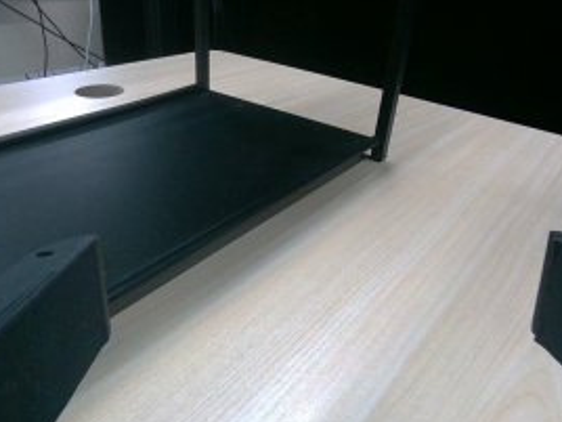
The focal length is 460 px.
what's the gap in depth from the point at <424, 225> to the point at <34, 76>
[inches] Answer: 54.2 inches
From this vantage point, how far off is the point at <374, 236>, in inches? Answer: 10.2 inches
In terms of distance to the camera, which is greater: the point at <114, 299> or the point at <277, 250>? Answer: The point at <277, 250>
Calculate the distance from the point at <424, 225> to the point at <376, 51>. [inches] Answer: 36.2 inches
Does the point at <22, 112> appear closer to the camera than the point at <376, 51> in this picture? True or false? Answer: True
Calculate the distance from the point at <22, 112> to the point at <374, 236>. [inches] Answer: 13.3 inches
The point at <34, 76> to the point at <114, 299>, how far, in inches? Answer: 69.5 inches
